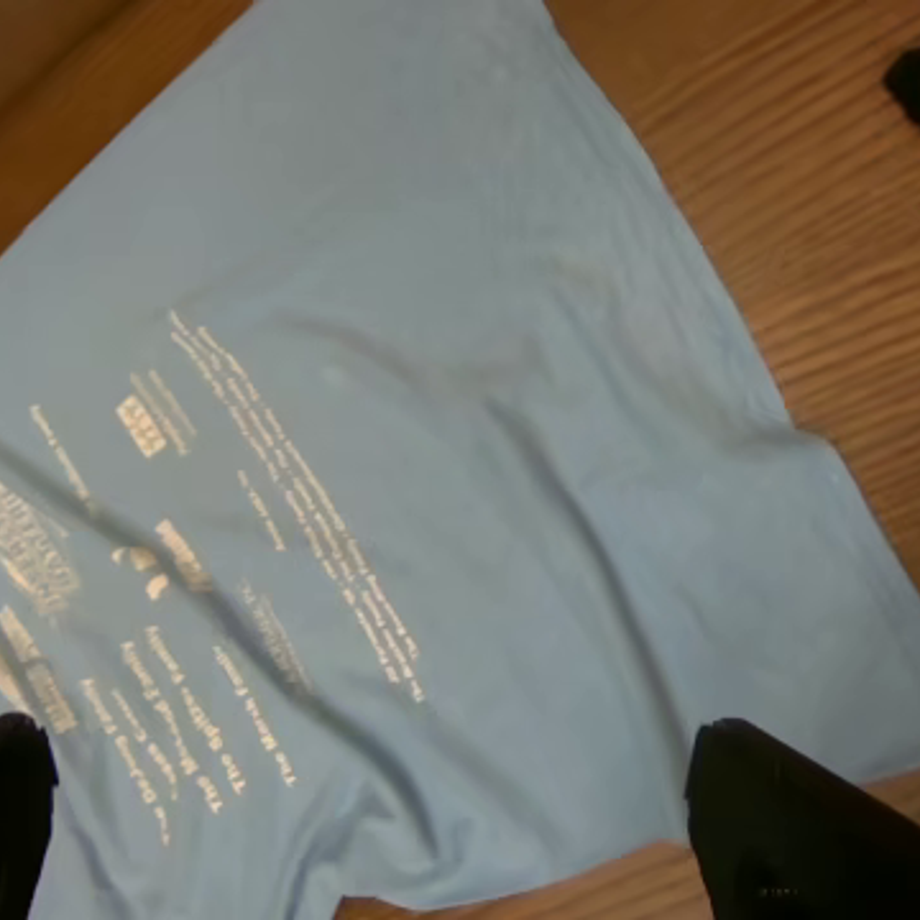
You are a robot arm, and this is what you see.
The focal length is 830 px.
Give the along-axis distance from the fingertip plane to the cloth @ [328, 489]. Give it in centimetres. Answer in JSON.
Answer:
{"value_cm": 33.7}
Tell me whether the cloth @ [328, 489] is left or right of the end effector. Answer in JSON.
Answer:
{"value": "left"}
